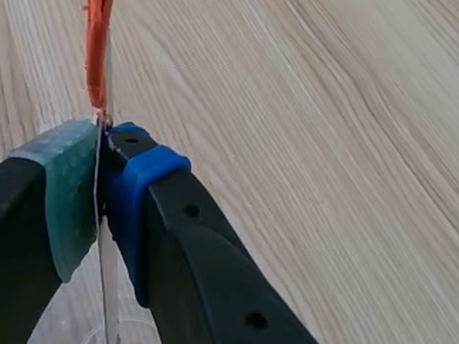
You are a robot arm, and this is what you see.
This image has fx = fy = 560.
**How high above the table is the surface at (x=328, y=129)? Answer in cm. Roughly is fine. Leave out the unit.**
0

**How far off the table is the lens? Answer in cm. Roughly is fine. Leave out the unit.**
26

